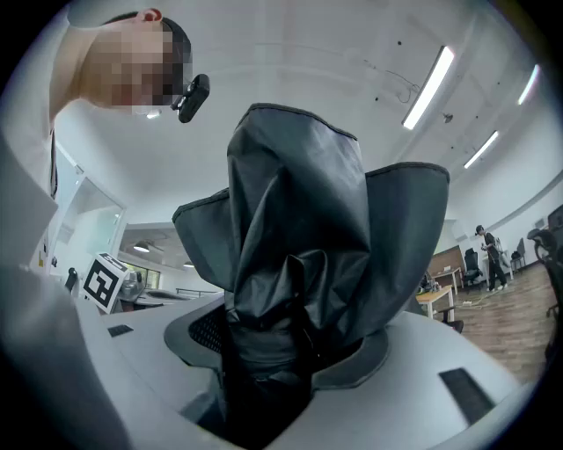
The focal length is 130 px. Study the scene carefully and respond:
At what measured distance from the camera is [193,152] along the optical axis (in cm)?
195.7

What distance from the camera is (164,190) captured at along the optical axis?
1.77 m

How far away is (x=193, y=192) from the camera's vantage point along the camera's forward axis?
184.1cm

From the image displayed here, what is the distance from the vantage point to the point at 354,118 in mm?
1745

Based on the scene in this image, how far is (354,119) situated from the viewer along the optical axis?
1.77 meters

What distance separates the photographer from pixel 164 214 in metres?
1.59

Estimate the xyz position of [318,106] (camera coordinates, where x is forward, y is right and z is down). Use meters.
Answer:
(1.639, 0.580, -1.822)

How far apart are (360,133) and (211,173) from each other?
2752 mm

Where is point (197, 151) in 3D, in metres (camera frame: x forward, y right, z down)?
(1.967, -1.491, -1.281)

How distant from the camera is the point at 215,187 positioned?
1.92m

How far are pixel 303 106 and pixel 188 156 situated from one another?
2.13 meters

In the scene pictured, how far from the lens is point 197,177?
1941 millimetres

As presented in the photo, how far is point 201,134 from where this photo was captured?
1.77m

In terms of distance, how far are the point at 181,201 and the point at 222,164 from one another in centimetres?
89.0

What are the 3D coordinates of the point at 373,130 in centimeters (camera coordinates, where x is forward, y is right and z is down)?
(188.4, 170.6, -173.4)
